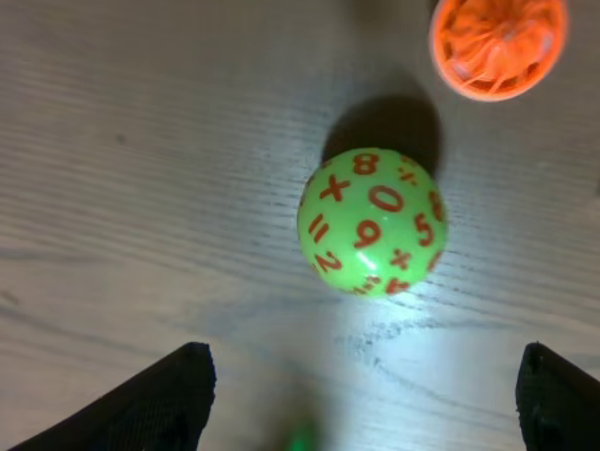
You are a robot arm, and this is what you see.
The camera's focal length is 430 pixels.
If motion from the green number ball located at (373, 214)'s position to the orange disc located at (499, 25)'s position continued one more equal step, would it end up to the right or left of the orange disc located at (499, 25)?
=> right
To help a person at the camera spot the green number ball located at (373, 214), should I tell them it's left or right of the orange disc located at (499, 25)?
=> left
